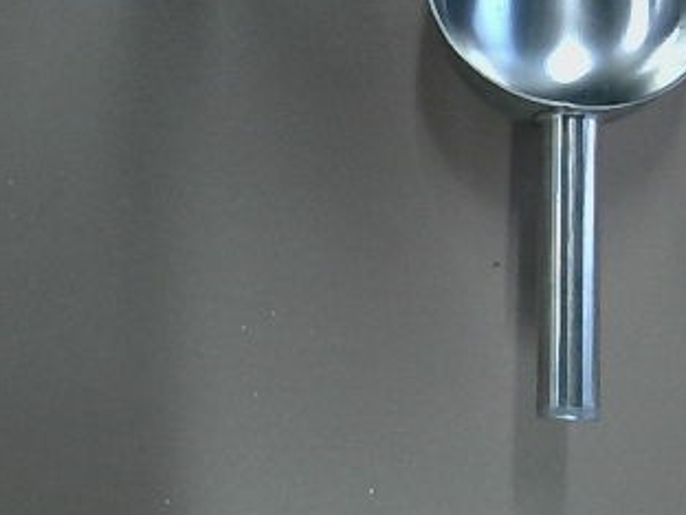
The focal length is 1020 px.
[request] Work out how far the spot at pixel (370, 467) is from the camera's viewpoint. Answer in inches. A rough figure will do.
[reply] 14 in
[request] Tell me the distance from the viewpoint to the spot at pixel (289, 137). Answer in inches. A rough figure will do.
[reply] 14 in
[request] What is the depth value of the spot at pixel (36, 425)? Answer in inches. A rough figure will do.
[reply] 14 in
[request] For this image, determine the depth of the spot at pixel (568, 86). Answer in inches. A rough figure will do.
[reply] 13 in
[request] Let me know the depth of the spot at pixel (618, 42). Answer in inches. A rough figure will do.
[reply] 13 in
